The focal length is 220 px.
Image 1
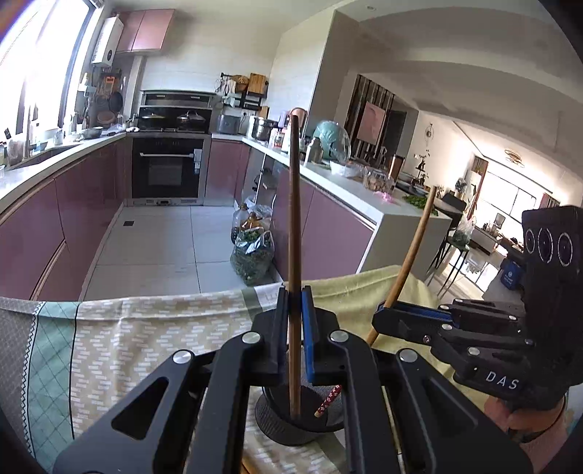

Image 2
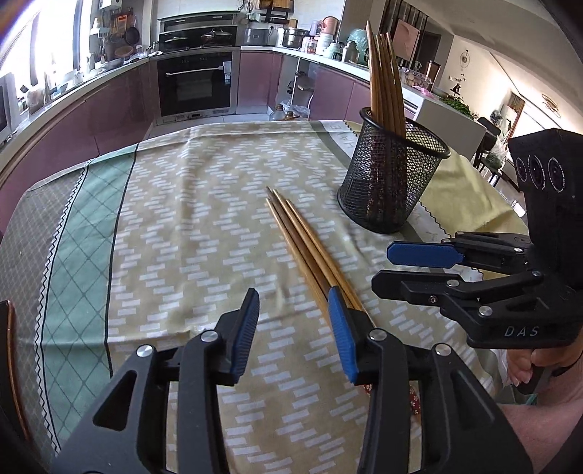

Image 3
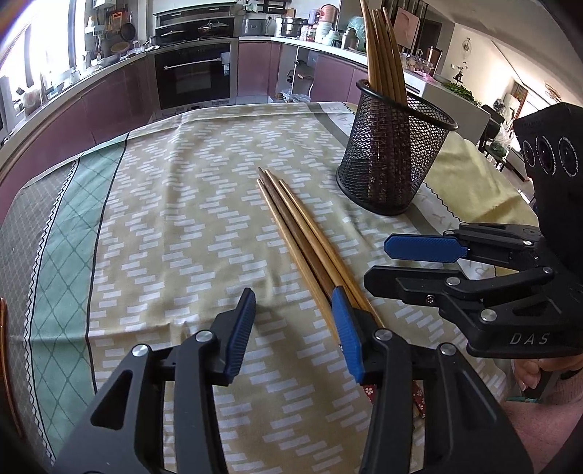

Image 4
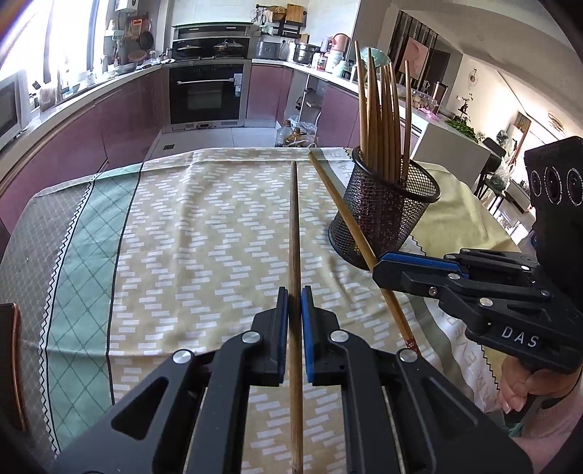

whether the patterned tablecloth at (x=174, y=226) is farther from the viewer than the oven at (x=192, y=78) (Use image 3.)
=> no
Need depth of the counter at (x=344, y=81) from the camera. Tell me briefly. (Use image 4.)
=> Its depth is about 0.97m.
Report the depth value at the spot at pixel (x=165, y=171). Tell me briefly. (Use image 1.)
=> Roughly 1.94m.
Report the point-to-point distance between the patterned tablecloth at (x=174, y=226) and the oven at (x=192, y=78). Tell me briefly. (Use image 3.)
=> Somewhere around 2.32m.
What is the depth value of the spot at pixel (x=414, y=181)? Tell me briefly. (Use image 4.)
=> Depth: 0.21m.
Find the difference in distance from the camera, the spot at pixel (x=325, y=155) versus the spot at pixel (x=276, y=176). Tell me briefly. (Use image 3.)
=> by 0.03m
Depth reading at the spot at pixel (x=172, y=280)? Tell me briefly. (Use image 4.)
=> Looks like 0.17m.
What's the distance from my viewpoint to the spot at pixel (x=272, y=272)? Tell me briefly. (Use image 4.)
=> 0.20m or so.
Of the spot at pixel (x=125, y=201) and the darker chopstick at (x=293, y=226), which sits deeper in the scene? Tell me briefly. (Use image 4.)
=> The spot at pixel (x=125, y=201), it's more distant.
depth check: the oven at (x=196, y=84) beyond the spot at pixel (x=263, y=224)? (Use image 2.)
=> yes
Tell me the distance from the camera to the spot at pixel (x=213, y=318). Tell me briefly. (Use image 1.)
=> Roughly 0.29m.
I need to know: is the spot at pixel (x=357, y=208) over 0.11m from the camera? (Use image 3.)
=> yes
